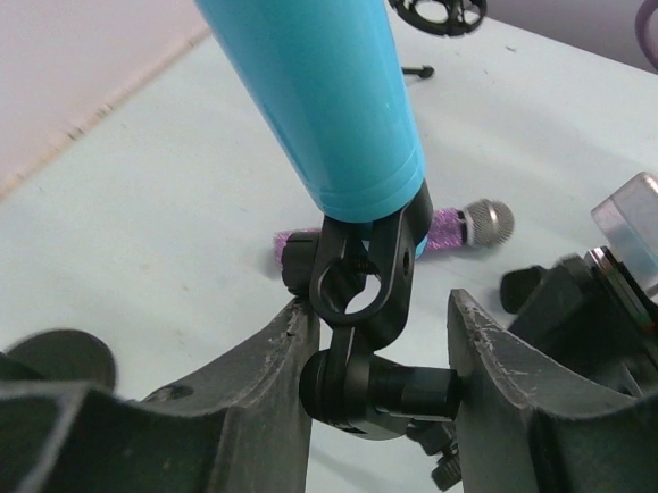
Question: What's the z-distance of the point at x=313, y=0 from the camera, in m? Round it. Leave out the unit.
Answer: 0.09

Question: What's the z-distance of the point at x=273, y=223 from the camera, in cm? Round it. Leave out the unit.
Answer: 54

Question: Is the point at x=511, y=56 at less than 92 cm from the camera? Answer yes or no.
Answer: yes

